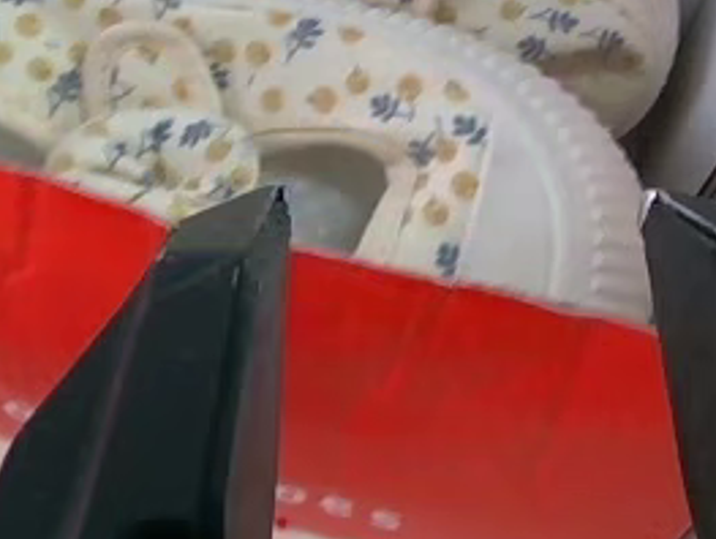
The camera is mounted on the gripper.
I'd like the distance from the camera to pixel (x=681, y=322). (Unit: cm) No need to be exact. I'd say 9 centimetres.
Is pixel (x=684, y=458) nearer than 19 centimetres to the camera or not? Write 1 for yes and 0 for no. 1
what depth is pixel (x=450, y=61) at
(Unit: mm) The depth is 190 millimetres.
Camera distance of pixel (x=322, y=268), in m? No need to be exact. Approximately 0.13 metres.
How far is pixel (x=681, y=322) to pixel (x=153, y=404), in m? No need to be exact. It's about 0.05 metres.
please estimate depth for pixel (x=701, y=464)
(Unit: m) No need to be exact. 0.09 metres from the camera.
